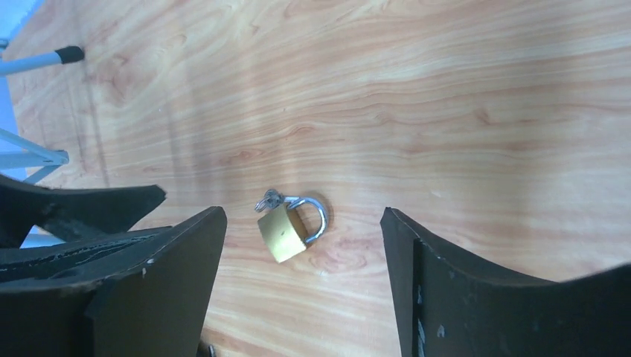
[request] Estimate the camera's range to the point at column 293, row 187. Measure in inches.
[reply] about 9.2 inches
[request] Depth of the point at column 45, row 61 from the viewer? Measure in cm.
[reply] about 37.9 centimetres
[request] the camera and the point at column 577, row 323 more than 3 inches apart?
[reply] no
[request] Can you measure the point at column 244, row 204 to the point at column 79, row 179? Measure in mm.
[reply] about 351 millimetres
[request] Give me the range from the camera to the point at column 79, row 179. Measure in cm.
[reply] about 46.9 centimetres
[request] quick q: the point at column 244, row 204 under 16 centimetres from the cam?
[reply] no
